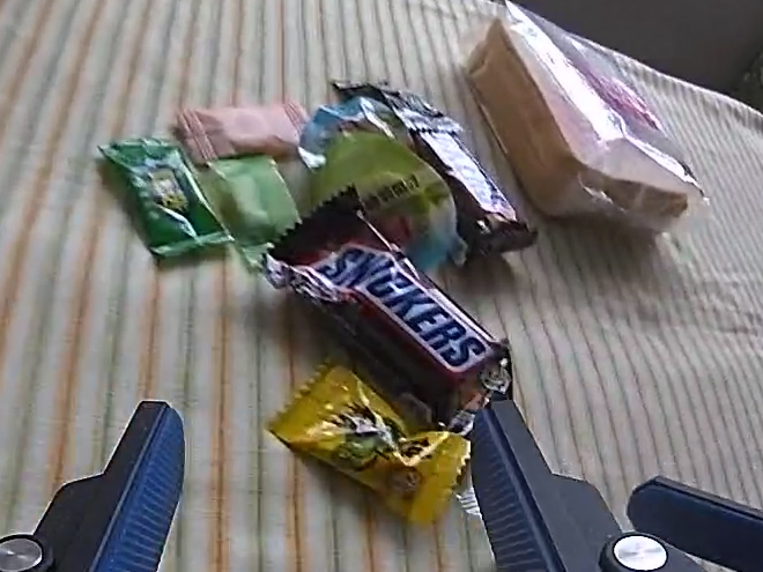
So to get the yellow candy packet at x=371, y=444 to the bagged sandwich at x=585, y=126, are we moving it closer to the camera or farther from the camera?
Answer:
farther
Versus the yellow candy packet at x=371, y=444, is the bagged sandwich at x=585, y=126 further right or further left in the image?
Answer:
right
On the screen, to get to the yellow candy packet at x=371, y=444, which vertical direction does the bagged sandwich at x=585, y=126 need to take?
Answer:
down
